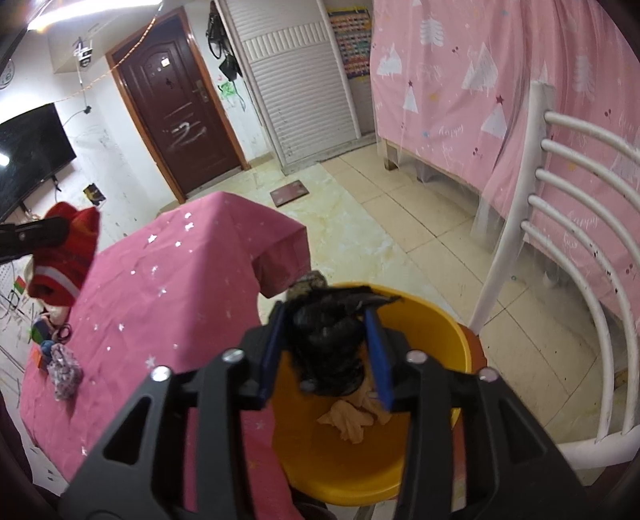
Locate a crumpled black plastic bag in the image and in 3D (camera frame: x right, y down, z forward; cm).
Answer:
[327,344], at (0.1, 3.9, 10.0)

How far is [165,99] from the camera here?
1699 mm

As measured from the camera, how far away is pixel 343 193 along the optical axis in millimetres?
1596

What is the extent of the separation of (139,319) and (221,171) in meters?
2.60

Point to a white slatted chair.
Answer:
(568, 240)

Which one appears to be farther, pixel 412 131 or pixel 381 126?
pixel 381 126

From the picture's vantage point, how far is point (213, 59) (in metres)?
1.59

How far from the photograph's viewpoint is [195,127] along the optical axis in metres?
2.02

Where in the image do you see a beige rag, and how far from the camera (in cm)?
(352, 421), 33.3 cm

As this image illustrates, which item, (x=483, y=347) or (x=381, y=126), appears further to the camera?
(x=381, y=126)

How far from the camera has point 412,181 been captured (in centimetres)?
149.7

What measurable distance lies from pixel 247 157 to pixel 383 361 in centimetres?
267.7

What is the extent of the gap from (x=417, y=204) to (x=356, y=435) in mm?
1259

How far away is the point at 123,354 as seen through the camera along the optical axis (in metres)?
0.15

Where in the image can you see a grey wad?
[63, 364]

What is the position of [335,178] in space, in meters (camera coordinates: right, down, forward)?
(0.083, -0.547, 1.762)

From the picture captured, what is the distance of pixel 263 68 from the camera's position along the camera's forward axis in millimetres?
1398

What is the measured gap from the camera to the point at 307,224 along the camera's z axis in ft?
4.80

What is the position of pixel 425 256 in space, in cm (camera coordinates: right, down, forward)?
(45.8, 1.9, 106.2)

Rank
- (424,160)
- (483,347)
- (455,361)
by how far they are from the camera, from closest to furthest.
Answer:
1. (455,361)
2. (483,347)
3. (424,160)

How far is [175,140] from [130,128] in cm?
55.7

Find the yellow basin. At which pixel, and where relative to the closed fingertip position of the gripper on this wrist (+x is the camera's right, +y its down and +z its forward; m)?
(439, 327), offset (0.117, 0.041, 0.096)
